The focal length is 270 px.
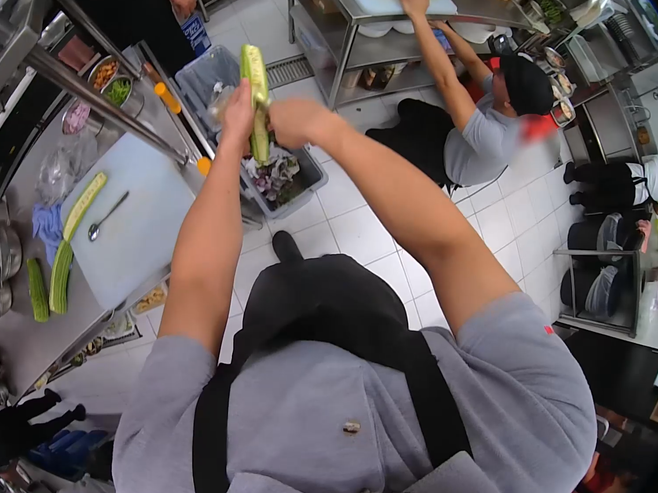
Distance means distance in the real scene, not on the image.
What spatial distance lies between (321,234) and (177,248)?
1144mm

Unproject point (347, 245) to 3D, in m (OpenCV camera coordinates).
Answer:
(0.097, -0.007, 1.437)

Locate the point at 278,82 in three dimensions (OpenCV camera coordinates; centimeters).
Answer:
(-29.3, -101.1, 142.5)

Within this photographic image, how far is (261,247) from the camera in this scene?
135.5cm

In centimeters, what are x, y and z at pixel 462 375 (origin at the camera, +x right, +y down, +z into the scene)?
(10.2, 9.8, 16.9)

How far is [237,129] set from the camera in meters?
0.383

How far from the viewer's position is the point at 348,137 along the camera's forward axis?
30.9 centimetres

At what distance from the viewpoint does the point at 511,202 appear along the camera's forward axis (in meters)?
1.612

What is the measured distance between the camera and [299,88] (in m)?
1.370

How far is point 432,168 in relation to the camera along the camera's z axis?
1.635 m

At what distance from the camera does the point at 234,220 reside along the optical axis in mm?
360

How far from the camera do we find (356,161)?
0.310 m

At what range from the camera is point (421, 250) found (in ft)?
0.970

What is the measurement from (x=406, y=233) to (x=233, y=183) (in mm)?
256

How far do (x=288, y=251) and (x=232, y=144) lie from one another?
1.004 m
